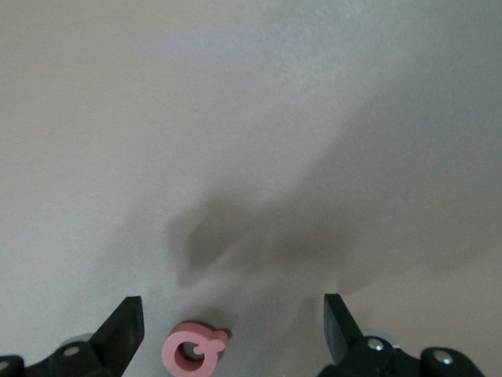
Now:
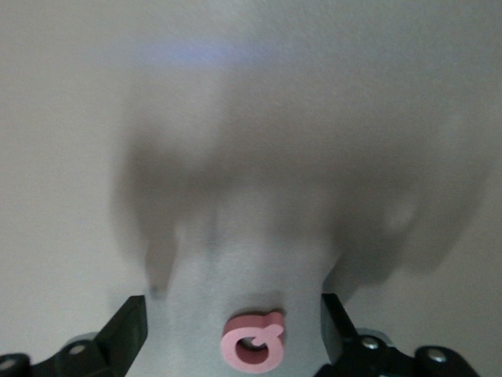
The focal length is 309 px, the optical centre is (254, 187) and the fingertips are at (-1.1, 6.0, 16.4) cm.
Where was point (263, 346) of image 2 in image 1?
[201, 356]
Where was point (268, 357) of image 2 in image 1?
[199, 368]
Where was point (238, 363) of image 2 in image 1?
[172, 363]
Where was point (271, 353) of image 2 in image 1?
[204, 365]
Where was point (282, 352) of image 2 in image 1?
[214, 368]
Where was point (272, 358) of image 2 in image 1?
[202, 370]
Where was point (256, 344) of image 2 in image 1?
[195, 352]
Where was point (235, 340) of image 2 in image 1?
[180, 341]
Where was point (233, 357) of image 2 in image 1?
[171, 356]
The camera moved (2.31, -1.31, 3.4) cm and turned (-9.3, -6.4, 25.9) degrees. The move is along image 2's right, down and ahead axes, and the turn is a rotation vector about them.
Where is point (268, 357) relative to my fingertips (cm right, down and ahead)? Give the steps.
Same point in image 1: (199, 368)
Lens distortion: small
With the camera's turn undone = (199, 368) rotated by (9.3, 6.4, -25.9) degrees = (303, 305)
Parallax in y = 305 − 357 = -52 px
Pixels from centre = 305 − 187 = 118 px
Depth = (focal length × move down − pixels from centre × move ahead) / parallax = (309 × (-1.31) − 118 × 3.4) / (-52) = (-404.79 − 401.2) / (-52) = -805.99 / (-52) = 15.5 cm
Right of the camera = (x − centre x) × depth / focal length = (268 − 254) × 15.5 / 309 = 0.7 cm
Down from the camera = (y − centre y) × depth / focal length = (357 − 187) × 15.5 / 309 = 8.5 cm
Offset = (right, down, depth) − fingertips = (0.7, 8.5, 15.5) − (-1.1, 6.0, 16.4) = (1.8, 2.5, -0.9) cm
Is that point where the fingertips would close? no
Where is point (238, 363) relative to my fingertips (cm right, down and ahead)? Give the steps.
Same point in image 1: (172, 363)
Lens distortion: small
With the camera's turn undone = (172, 363) rotated by (9.3, 6.4, -25.9) degrees = (278, 311)
Parallax in y = 311 − 363 = -52 px
Pixels from centre = 311 − 187 = 124 px
Depth = (focal length × move down − pixels from centre × move ahead) / parallax = (309 × (-1.31) − 124 × 3.4) / (-52) = (-404.79 − 421.6) / (-52) = -826.39 / (-52) = 15.9 cm
Right of the camera = (x − centre x) × depth / focal length = (238 − 254) × 15.9 / 309 = -0.8 cm
Down from the camera = (y − centre y) × depth / focal length = (363 − 187) × 15.9 / 309 = 9.1 cm
Offset = (right, down, depth) − fingertips = (-0.8, 9.1, 15.9) − (-1.1, 6.0, 16.4) = (0.3, 3.1, -0.5) cm
Is that point where the fingertips would close? no
